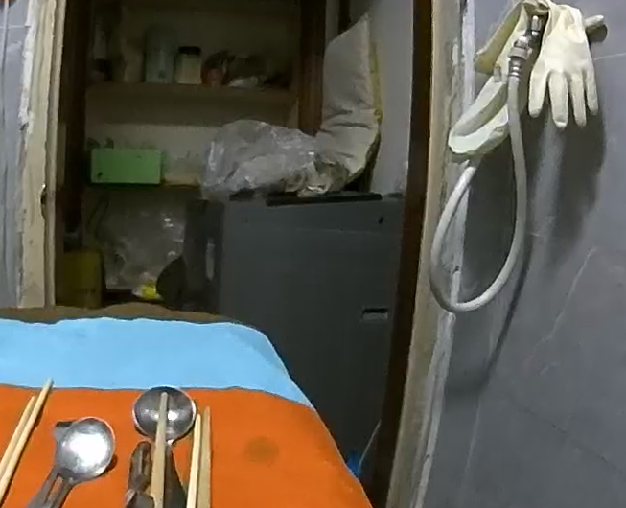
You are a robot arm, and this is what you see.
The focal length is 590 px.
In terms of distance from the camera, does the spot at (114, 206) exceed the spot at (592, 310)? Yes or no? Yes
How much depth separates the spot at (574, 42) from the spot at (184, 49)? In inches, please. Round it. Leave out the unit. 54
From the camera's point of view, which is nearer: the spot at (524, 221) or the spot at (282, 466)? spot at (282, 466)
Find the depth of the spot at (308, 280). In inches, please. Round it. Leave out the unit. 55
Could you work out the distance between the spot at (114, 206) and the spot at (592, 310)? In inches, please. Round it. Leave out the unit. 67
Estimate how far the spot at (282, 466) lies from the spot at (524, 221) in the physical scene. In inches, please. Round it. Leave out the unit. 29
